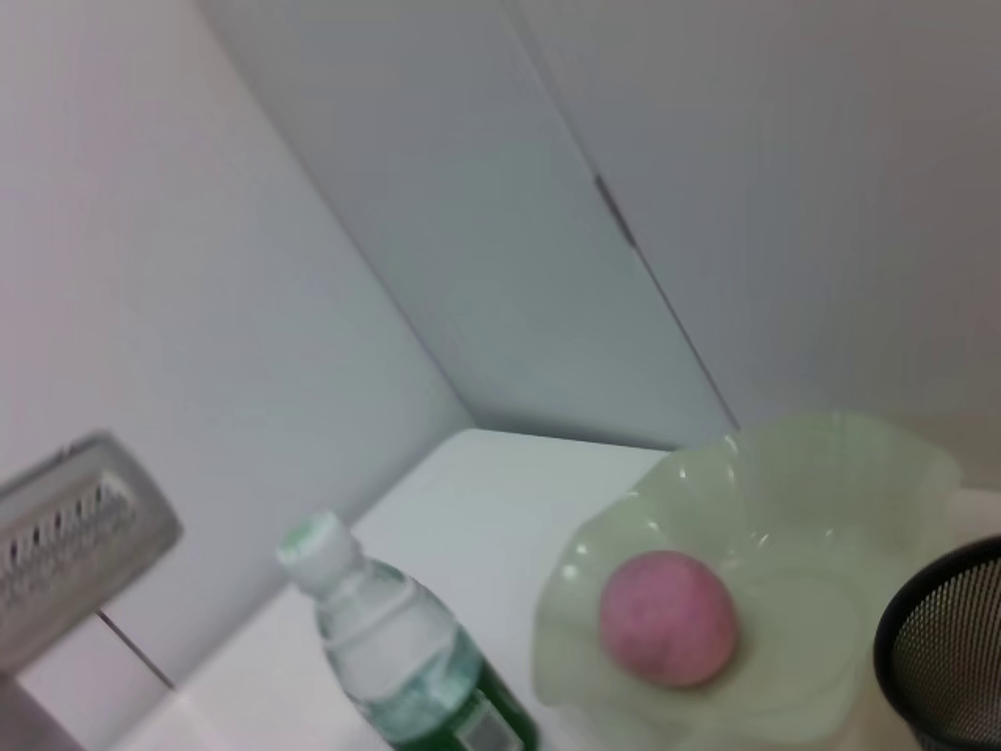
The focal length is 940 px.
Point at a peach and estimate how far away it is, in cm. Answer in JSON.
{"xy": [671, 618], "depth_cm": 44.3}
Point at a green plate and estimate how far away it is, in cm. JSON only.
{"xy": [876, 487], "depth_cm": 46.5}
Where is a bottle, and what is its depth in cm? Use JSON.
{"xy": [393, 659], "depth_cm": 41.4}
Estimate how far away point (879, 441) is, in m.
0.464
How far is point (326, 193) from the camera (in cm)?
84.8
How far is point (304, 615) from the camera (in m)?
0.770
